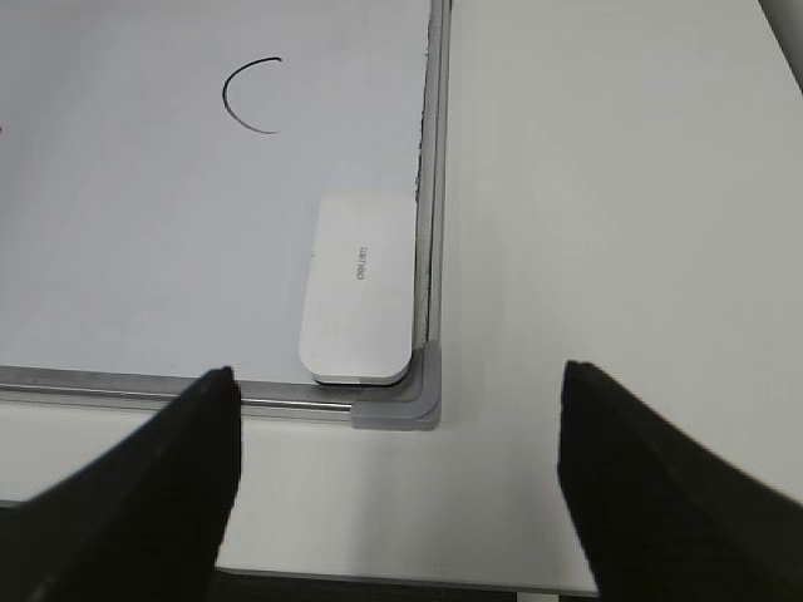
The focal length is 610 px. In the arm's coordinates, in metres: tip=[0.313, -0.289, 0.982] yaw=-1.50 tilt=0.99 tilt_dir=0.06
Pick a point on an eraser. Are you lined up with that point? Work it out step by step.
Eraser: pixel (359, 305)
Spot straight below the gripper: (386, 564)
Offset right in the picture ≈ -0.015 m
Offset up in the picture ≈ 0.127 m
Picture right, in the arm's axes = (cos(yaw), sin(yaw)) = (cos(-1.50), sin(-1.50)) = (0.071, -0.997)
Picture up, in the arm's axes = (-sin(yaw), cos(yaw)) = (0.997, 0.071)
Move = offset right * picture right + offset up * picture up = -0.015 * (0.071, -0.997) + 0.127 * (0.997, 0.071) = (0.126, 0.024) m
Target = tip + move = (0.313, -0.289) + (0.126, 0.024) = (0.439, -0.265) m
Length of the move = sqrt(0.126^2 + 0.024^2) = 0.128 m
Lined up (within 0.02 m)? 0.128 >= 0.02, so no
